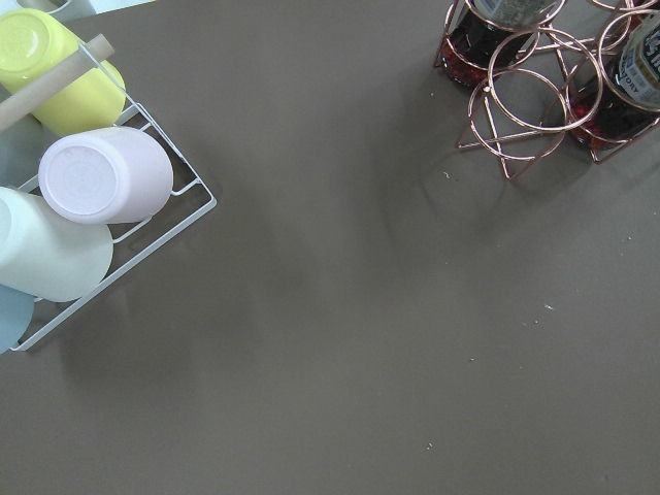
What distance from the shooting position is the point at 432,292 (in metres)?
0.442

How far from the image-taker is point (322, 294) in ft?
1.453

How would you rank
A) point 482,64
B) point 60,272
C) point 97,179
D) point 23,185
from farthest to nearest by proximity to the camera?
point 482,64 → point 23,185 → point 60,272 → point 97,179

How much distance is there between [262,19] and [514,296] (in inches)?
14.74

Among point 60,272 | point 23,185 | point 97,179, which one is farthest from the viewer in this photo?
point 23,185

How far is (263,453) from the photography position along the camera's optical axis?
417mm

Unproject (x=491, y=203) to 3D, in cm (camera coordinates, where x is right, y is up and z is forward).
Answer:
(15.3, 4.5, 45.7)

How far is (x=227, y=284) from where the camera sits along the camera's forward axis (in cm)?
44.6

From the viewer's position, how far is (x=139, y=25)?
49.8 centimetres

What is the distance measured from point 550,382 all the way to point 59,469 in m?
0.438

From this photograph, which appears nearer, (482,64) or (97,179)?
(97,179)

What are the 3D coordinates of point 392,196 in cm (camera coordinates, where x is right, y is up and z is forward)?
(5.9, 5.2, 46.0)

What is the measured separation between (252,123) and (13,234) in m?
0.246

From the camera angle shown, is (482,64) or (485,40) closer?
(485,40)

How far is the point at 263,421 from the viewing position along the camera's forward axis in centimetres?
42.2

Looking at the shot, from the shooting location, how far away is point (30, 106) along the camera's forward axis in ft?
1.000

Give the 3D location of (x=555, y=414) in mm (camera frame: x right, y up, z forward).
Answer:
(197, -144, 420)

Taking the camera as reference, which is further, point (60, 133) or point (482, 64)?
point (482, 64)

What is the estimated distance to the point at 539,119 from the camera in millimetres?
472

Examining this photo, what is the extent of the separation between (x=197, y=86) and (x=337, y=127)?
0.487ft

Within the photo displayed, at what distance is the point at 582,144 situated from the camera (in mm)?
467

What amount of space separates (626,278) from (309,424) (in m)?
0.318

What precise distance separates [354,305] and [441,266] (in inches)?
3.52
